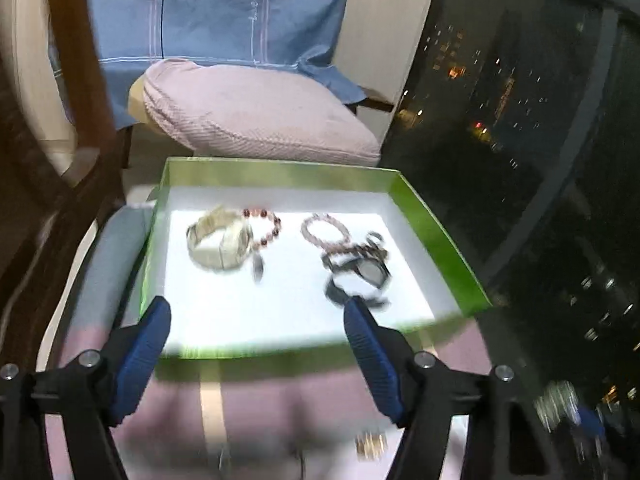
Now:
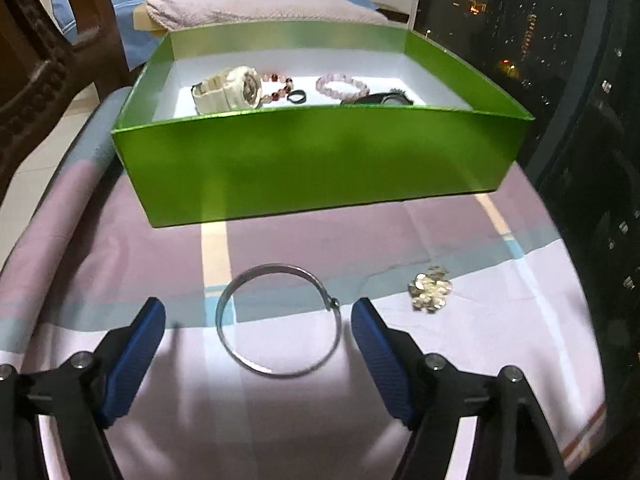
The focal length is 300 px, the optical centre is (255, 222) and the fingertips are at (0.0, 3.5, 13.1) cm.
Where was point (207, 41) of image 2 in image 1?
[203, 173]
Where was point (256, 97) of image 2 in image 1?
[247, 248]
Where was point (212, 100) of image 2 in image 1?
[206, 254]
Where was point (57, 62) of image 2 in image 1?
[61, 215]
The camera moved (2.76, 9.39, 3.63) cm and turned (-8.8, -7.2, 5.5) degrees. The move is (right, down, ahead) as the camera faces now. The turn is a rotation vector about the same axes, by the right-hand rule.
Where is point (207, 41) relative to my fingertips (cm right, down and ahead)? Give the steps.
Same point in image 1: (203, 173)
Lens distortion: too large to triangulate
Estimated depth ≈ 26.8 cm
Right of the camera ≈ -5.0 cm
Down from the camera ≈ -18.8 cm
Offset = (right, down, depth) − fingertips = (-5.0, -18.8, 26.8) − (0.0, 3.5, 13.1) = (-5.0, -22.3, 13.7) cm
Between the fingers? no
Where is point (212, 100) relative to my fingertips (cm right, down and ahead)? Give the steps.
Same point in image 1: (206, 254)
Lens distortion: too large to triangulate
Estimated depth ≈ 24.0 cm
Right of the camera ≈ -3.7 cm
Down from the camera ≈ -10.5 cm
Offset = (right, down, depth) − fingertips = (-3.7, -10.5, 24.0) − (0.0, 3.5, 13.1) = (-3.7, -14.0, 10.9) cm
Between the fingers? no
